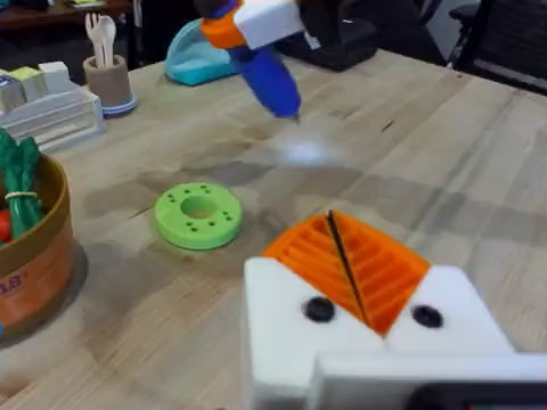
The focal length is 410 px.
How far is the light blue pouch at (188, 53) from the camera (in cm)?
64.7
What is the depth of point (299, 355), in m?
0.10
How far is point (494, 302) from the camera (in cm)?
37.1
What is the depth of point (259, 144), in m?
0.56
